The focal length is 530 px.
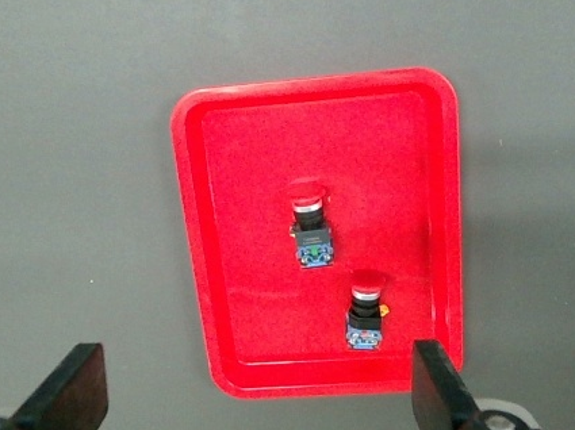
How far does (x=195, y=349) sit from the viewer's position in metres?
0.599

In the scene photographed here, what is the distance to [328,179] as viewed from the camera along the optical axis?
0.525m

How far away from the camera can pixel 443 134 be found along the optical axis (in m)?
0.480

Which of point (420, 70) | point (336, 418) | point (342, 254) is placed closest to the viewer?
point (420, 70)

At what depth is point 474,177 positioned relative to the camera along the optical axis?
0.513 m

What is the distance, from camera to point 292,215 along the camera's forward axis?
54.0cm

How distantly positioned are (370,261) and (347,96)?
0.567 ft

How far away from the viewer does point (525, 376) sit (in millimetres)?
578

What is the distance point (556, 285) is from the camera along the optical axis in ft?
1.779

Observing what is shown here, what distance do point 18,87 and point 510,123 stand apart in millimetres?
487

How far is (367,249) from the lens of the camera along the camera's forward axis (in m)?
0.546

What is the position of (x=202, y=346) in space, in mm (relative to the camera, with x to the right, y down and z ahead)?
(-95, 146, 597)

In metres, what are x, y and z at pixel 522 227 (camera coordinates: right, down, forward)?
(0.237, 0.013, 0.526)

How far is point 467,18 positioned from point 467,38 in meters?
0.018

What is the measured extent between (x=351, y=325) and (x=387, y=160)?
0.174 metres

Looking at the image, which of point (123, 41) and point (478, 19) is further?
point (123, 41)

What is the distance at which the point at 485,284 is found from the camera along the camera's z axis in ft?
1.798

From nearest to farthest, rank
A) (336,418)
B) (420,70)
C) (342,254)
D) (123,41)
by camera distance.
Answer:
(420,70) < (123,41) < (342,254) < (336,418)

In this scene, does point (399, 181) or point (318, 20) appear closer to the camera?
point (318, 20)

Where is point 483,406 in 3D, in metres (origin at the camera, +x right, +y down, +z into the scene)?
(0.218, 0.212, 0.594)

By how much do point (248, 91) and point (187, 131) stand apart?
0.071 meters

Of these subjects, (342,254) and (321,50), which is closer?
(321,50)

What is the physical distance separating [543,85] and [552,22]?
5.8 centimetres
